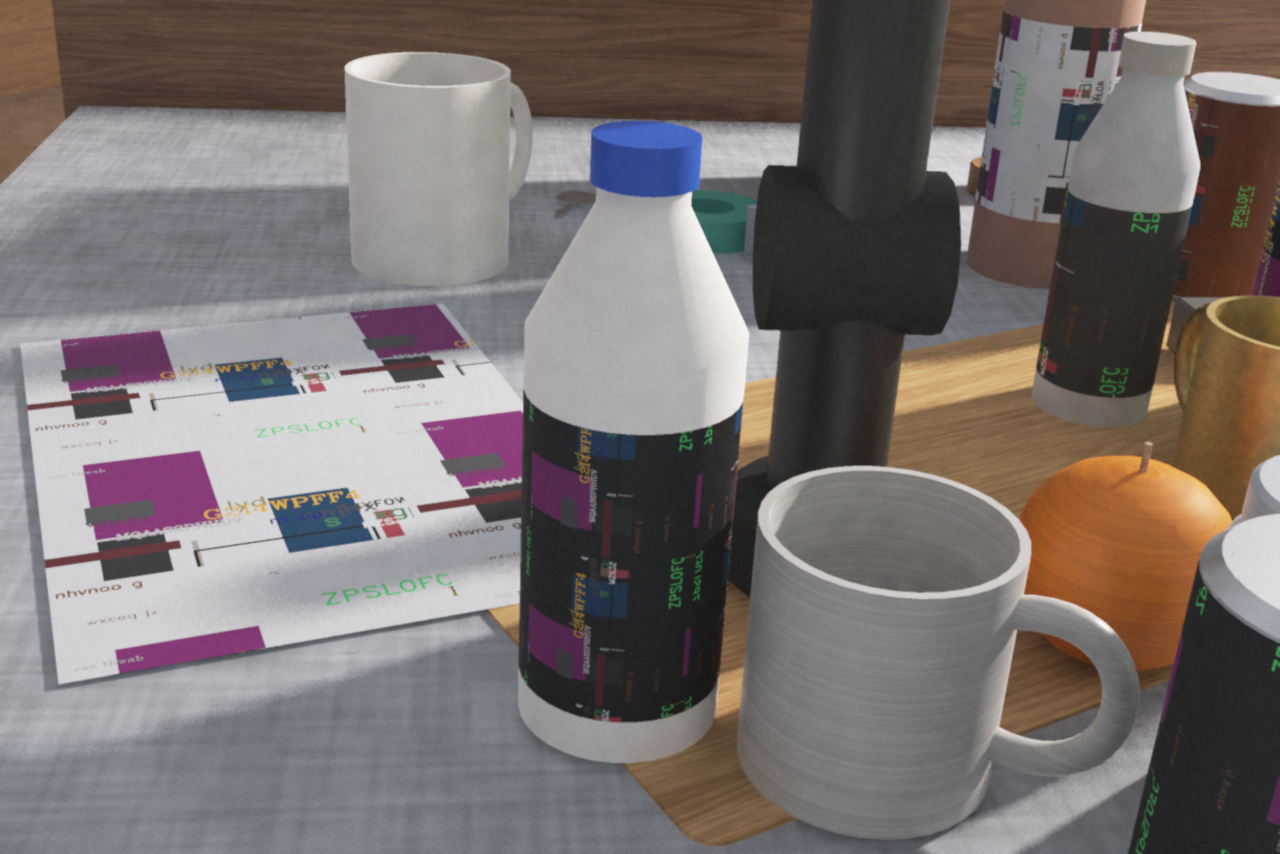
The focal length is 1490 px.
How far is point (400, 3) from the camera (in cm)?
114.0
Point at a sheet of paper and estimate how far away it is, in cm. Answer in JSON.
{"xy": [269, 484], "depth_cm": 60.0}
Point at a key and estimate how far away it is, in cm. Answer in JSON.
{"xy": [573, 202], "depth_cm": 96.9}
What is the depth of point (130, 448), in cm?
62.2
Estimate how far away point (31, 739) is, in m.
0.449
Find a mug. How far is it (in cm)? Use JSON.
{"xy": [896, 667], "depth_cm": 40.0}
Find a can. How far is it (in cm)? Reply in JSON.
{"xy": [1230, 181], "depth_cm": 81.4}
